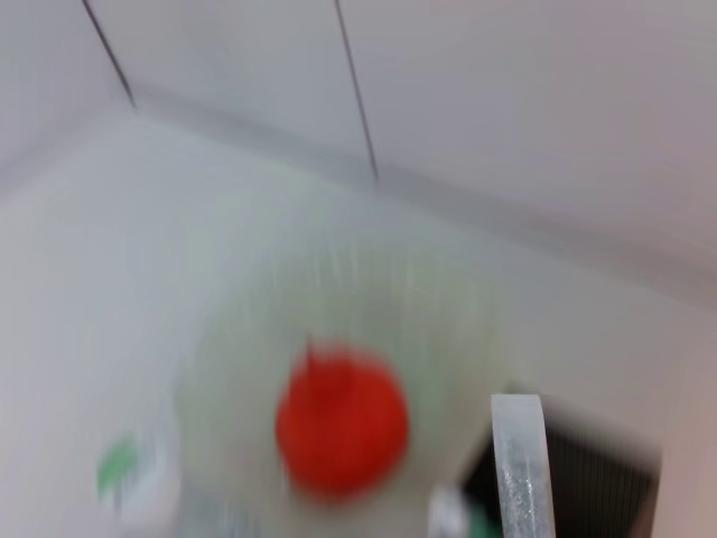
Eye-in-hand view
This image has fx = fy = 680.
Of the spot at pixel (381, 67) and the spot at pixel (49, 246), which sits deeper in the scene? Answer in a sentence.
That would be the spot at pixel (49, 246).
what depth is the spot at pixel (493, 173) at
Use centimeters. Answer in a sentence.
That's 54.3 centimeters.
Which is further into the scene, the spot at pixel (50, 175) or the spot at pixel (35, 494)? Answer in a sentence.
The spot at pixel (50, 175) is farther.
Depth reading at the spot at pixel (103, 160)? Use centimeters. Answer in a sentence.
It's about 78.8 centimeters away.
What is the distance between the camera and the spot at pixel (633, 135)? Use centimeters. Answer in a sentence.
The camera is 44.1 centimeters from the spot at pixel (633, 135).
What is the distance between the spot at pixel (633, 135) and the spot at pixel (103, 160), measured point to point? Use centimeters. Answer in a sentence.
The distance is about 59.0 centimeters.
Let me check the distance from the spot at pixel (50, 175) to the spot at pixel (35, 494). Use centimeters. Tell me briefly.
43.0 centimeters or so.
